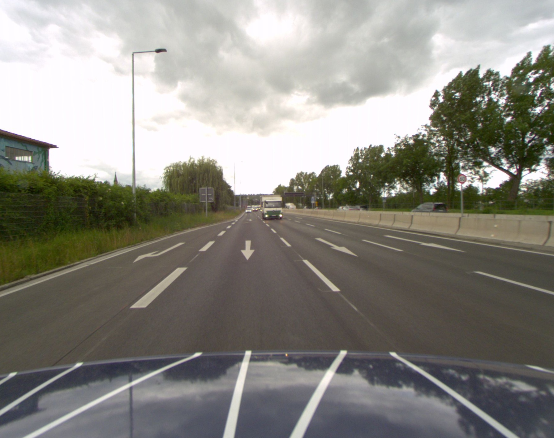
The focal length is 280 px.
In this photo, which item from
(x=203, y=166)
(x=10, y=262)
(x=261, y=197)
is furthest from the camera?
(x=203, y=166)

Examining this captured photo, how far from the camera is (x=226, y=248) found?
38.2ft

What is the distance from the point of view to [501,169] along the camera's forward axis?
39.8 m

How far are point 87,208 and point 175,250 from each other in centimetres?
537

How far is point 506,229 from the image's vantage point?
1055cm

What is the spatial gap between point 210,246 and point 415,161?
1499 inches

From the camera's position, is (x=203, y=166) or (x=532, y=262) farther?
(x=203, y=166)

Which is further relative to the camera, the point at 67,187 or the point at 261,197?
the point at 261,197

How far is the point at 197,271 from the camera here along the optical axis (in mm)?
7551

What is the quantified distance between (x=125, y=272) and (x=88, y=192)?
855 centimetres

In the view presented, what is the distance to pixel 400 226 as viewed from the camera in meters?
17.3

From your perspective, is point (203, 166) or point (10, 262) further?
point (203, 166)

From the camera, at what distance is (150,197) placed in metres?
20.9

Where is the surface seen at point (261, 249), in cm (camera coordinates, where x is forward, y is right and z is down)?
(1119, -70, 121)

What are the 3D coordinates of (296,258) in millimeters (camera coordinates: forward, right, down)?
(9276, 565, 1258)

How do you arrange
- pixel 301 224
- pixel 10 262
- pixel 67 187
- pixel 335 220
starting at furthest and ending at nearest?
1. pixel 335 220
2. pixel 301 224
3. pixel 67 187
4. pixel 10 262

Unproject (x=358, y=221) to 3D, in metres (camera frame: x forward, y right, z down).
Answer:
(23.36, 6.34, 0.17)

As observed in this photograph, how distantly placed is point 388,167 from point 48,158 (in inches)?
1811

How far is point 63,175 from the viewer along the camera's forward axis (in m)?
12.8

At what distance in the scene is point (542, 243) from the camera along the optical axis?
933cm

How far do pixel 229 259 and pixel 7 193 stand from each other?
799cm

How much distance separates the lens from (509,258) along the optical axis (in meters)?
8.66

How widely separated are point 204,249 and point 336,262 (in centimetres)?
551
